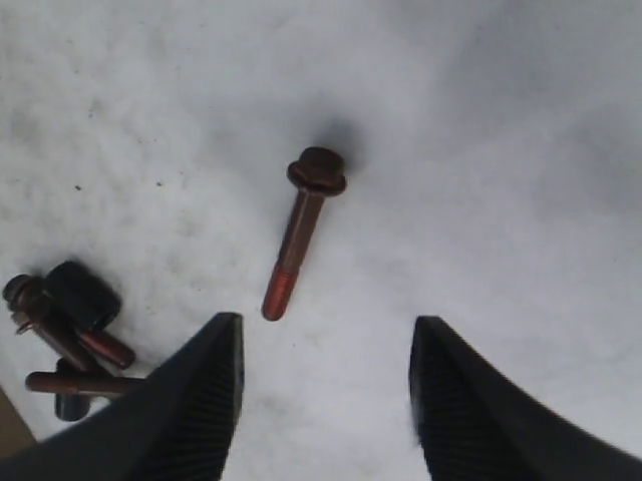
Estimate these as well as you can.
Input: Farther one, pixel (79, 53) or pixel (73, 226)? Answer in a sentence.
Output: I'd go with pixel (73, 226).
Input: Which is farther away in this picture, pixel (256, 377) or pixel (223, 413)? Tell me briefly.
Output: Pixel (256, 377), I'd say.
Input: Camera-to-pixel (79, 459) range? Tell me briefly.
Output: Somewhere near 6.1 centimeters.
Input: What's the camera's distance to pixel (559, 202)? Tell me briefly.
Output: Approximately 14.7 centimeters.
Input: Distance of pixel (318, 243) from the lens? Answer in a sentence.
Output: Its depth is about 18.5 centimeters.
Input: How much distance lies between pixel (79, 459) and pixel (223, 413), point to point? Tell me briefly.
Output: roughly 4.5 centimeters
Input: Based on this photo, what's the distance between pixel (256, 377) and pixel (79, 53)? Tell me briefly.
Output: Close to 15.5 centimeters.
